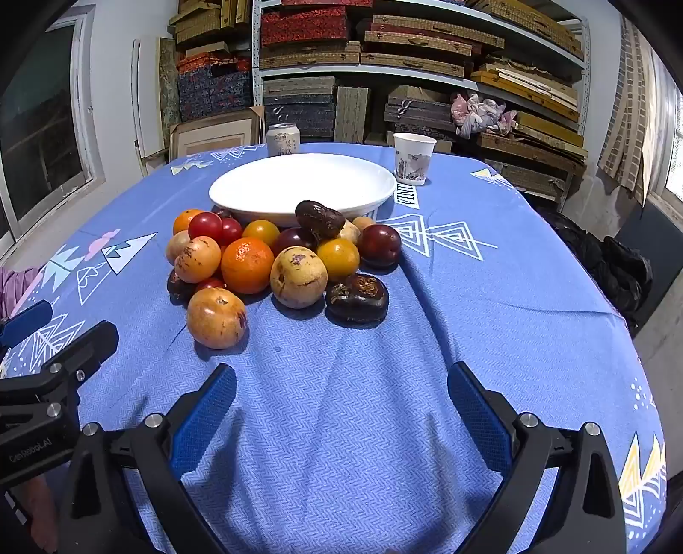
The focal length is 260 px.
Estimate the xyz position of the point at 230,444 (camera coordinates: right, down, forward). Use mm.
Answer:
(-63, 92, 116)

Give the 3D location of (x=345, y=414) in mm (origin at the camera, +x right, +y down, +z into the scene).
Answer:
(2, 79, 136)

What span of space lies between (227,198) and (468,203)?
1.192 feet

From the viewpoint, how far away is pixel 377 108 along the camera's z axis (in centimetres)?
125.1

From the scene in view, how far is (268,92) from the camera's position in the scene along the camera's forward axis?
1.162m

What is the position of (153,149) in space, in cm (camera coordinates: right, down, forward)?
(-115.4, -80.8, 117.5)

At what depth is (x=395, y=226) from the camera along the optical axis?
306 mm

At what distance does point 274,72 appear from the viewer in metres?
1.069

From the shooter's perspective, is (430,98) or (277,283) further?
(430,98)

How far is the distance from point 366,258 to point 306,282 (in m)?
0.076

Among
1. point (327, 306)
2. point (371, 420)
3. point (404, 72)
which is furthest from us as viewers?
point (404, 72)

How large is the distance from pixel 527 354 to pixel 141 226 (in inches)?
19.94

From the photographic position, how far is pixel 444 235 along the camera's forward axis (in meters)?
0.292

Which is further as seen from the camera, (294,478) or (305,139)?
(305,139)

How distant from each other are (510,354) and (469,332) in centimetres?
3.9

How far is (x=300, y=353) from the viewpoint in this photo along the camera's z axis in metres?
0.170

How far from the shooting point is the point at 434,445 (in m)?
0.118

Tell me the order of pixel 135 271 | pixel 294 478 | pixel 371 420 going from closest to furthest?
pixel 294 478 < pixel 371 420 < pixel 135 271

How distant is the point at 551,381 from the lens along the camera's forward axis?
0.141 metres

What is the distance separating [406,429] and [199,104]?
187.3 centimetres

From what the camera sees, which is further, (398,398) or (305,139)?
(305,139)

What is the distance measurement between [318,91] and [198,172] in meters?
1.014

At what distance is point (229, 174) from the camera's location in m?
0.363
